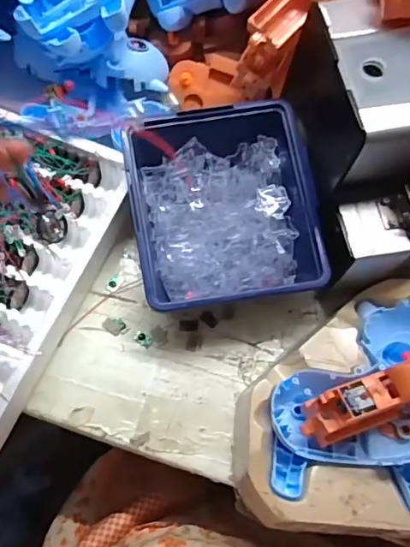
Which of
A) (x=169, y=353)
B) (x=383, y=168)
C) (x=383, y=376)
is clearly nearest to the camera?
(x=383, y=376)

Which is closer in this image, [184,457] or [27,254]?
[184,457]

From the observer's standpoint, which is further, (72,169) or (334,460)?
(72,169)

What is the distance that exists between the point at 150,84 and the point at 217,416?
312 millimetres

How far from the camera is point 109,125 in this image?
1.541ft

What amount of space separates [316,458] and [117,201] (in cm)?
25.6

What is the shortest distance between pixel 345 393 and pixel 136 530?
9.17 inches

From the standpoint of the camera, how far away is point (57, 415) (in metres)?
0.396

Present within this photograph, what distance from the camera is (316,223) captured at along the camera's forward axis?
419 millimetres

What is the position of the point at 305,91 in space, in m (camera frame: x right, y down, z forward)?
(0.080, -0.147, 0.441)

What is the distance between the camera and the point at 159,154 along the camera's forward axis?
0.452 metres

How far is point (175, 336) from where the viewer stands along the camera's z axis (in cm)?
43.1

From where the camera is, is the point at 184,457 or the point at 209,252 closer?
the point at 184,457

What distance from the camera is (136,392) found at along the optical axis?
0.406m

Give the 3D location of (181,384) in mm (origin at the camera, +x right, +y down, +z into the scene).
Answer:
(-20, 93, 414)

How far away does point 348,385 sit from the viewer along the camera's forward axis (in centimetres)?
33.8

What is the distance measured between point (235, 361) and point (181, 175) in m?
0.168

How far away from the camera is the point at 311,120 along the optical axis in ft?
1.444

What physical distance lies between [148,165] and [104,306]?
0.128 meters

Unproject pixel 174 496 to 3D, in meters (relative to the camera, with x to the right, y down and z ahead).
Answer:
(-0.029, 0.209, 0.457)

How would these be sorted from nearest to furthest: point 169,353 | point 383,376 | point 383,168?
point 383,376 → point 383,168 → point 169,353

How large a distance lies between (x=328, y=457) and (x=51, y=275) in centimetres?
27.0

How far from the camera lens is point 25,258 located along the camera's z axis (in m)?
0.431
